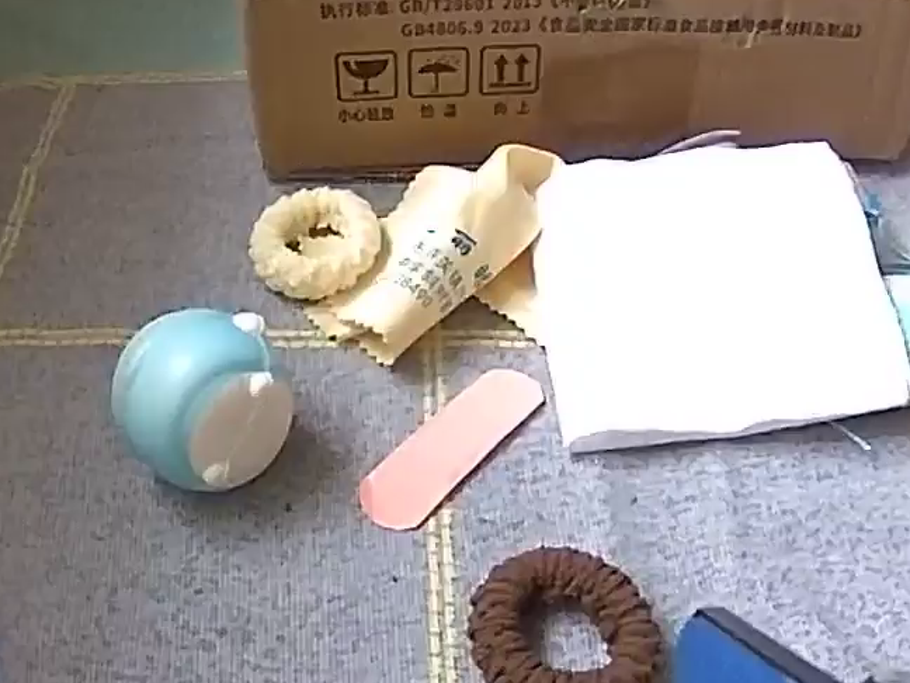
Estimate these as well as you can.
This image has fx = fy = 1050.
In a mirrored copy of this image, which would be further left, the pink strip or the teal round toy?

the pink strip

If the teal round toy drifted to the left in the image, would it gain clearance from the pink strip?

yes

